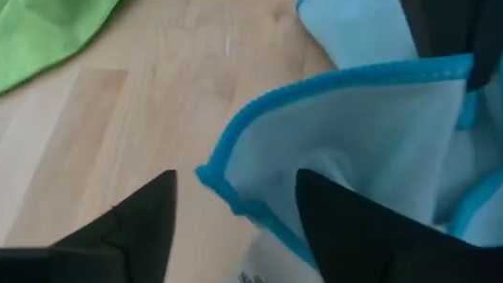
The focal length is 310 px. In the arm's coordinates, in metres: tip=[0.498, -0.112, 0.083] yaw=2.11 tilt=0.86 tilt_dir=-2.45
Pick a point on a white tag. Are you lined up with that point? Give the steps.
White tag: pixel (274, 276)
Spot straight below the gripper: (238, 184)
Offset right in the picture ≈ 0.010 m
Offset up in the picture ≈ -0.026 m
Picture right, in the arm's axes = (cos(yaw), sin(yaw)) = (cos(2.11), sin(2.11)) = (-0.513, 0.858)
Picture up, in the arm's axes = (-sin(yaw), cos(yaw)) = (-0.858, -0.513)
Move = offset right × picture right + offset up × picture up = 0.010 × (-0.513, 0.858) + (-0.026) × (-0.858, -0.513) = (0.017, 0.022) m
Target = tip + move = (0.498, -0.112) + (0.017, 0.022) = (0.515, -0.090) m
Length of the move = √(0.017² + 0.022²) = 0.028 m
Lined up (within 0.02 m)? 0.028 ≥ 0.02, so no
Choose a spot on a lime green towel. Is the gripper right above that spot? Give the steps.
Lime green towel: pixel (41, 20)
Spot straight below the gripper: (238, 184)
Offset right in the picture ≈ -0.182 m
Offset up in the picture ≈ 0.189 m
Picture right, in the arm's axes = (cos(yaw), sin(yaw)) = (cos(2.11), sin(2.11)) = (-0.513, 0.858)
Picture up, in the arm's axes = (-sin(yaw), cos(yaw)) = (-0.858, -0.513)
Move = offset right × picture right + offset up × picture up = -0.182 × (-0.513, 0.858) + 0.189 × (-0.858, -0.513) = (-0.069, -0.253) m
Target = tip + move = (0.498, -0.112) + (-0.069, -0.253) = (0.429, -0.365) m
Length of the move = √((-0.069)² + (-0.253)²) = 0.262 m
Lined up (within 0.02 m)? 0.262 ≥ 0.02, so no
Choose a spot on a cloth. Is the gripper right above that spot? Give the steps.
Cloth: pixel (357, 124)
Spot straight below the gripper: (238, 184)
Offset right in the picture ≈ 0.038 m
Offset up in the picture ≈ 0.011 m
Picture right, in the arm's axes = (cos(yaw), sin(yaw)) = (cos(2.11), sin(2.11)) = (-0.513, 0.858)
Picture up, in the arm's axes = (-sin(yaw), cos(yaw)) = (-0.858, -0.513)
Move = offset right × picture right + offset up × picture up = 0.038 × (-0.513, 0.858) + 0.011 × (-0.858, -0.513) = (-0.029, 0.027) m
Target = tip + move = (0.498, -0.112) + (-0.029, 0.027) = (0.469, -0.085) m
Length of the move = √((-0.029)² + 0.027²) = 0.040 m
Lined up (within 0.02 m)? 0.040 ≥ 0.02, so no
